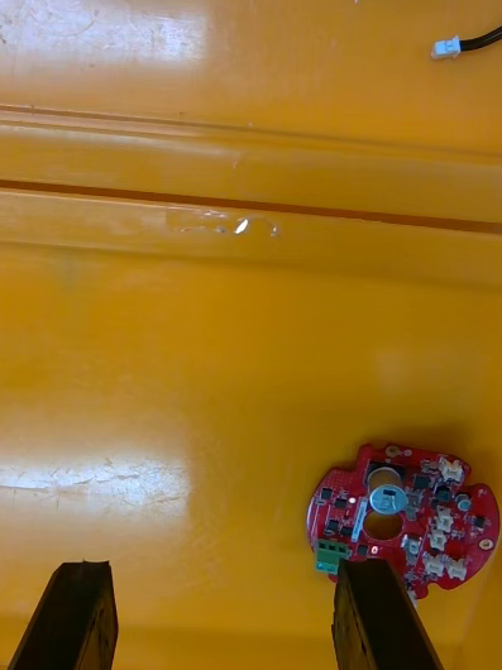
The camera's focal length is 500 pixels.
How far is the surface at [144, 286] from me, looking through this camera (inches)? 8.3
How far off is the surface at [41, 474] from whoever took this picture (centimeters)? 24.2
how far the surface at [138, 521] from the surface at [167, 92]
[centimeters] 20.2
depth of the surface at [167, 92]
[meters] 0.184
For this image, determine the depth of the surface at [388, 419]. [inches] 9.3
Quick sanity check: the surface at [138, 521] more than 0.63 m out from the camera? no
